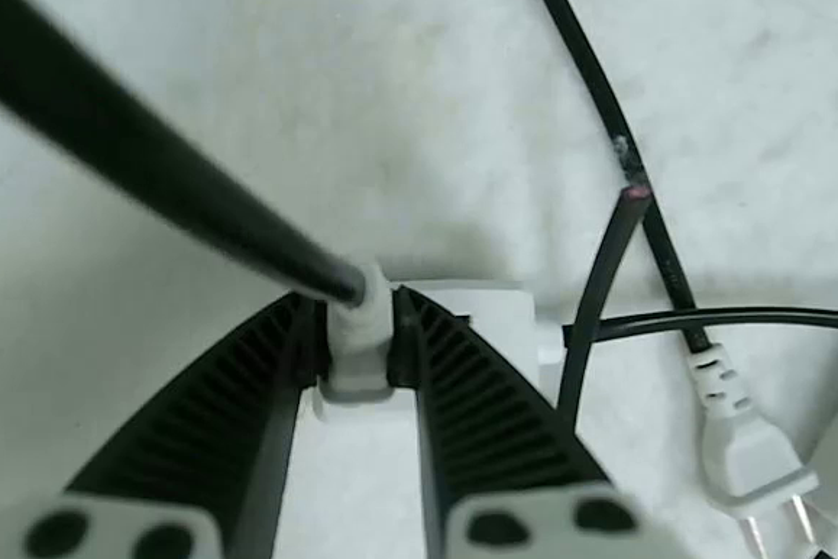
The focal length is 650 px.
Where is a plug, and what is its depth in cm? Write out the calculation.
Pixel: (756, 475)
Edges: (706, 483), (779, 428)
Apparent size = √((779 − 706)² + (483 − 428)²) = 91 px
Actual size ≈ 2.0 cm
Depth = focal length × actual size ÷ apparent size = 650 × 2.0 ÷ 91 = 14.3 cm
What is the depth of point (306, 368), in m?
0.119
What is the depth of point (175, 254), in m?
0.136
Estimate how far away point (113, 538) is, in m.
0.071
